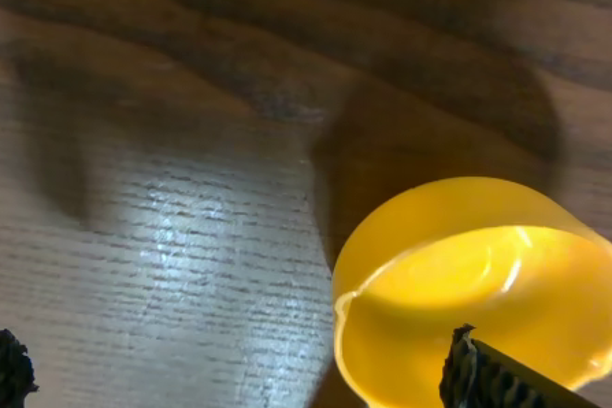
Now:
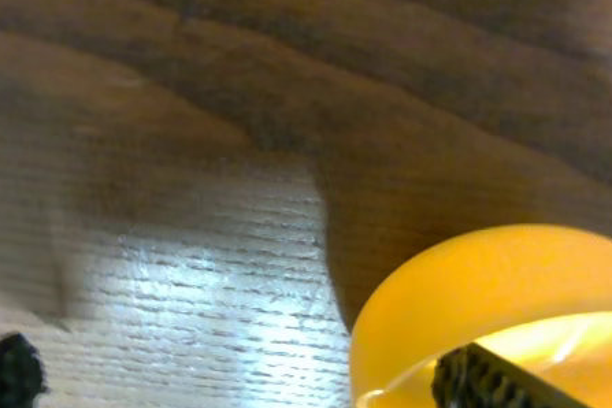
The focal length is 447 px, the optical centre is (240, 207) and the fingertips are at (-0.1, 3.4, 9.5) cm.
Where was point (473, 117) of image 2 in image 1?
[428, 97]
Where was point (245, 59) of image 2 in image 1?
[253, 49]
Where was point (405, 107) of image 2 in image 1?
[376, 88]
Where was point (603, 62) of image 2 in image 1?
[525, 56]
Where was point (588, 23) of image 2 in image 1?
[512, 26]
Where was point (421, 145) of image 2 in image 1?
[388, 119]
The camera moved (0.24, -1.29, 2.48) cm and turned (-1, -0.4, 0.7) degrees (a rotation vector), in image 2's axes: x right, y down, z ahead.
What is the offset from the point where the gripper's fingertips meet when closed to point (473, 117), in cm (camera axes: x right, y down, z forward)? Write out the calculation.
Match in image 1: (428, 97)
Lens distortion: small
With the camera's turn undone = (428, 97) rotated by (1, 0.4, -0.7) degrees = (431, 86)
Parallax in x = 431 - 473 = -42 px
Pixels from centre = 431 - 240 = 191 px
Depth = (focal length * move right - pixels from centre * move ahead) / parallax = (447 * 0.24 - 191 * 2.48) / (-42) = (107.28 - 473.68) / (-42) = -366.4 / (-42) = 8.7 cm
Right of the camera = (x - centre x) * depth / focal length = (473 - 240) * 8.7 / 447 = 4.5 cm
Down from the camera = (y - centre y) * depth / focal length = (117 - 207) * 8.7 / 447 = -1.8 cm
Offset = (right, down, depth) - fingertips = (4.5, -1.8, 8.7) - (-0.1, 3.4, 9.5) = (4.6, -5.2, -0.8) cm
Is that point where the fingertips would close? no
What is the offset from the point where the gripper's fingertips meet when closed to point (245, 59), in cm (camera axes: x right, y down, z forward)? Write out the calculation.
Match in image 1: (253, 49)
Lens distortion: small
With the camera's turn undone = (253, 49) rotated by (1, 0.4, -0.7) degrees = (254, 40)
Parallax in y = 40 - 59 = -19 px
Pixels from centre = 40 - 207 = -167 px
Depth = (focal length * move down - pixels from centre * move ahead) / parallax = (447 * (-1.29) - (-167) * 2.48) / (-19) = (-576.63 - (-414.16)) / (-19) = -162.47 / (-19) = 8.6 cm
Right of the camera = (x - centre x) * depth / focal length = (245 - 240) * 8.6 / 447 = 0.1 cm
Down from the camera = (y - centre y) * depth / focal length = (59 - 207) * 8.6 / 447 = -2.8 cm
Offset = (right, down, depth) - fingertips = (0.1, -2.8, 8.6) - (-0.1, 3.4, 9.5) = (0.2, -6.2, -0.9) cm
Is that point where the fingertips would close? no
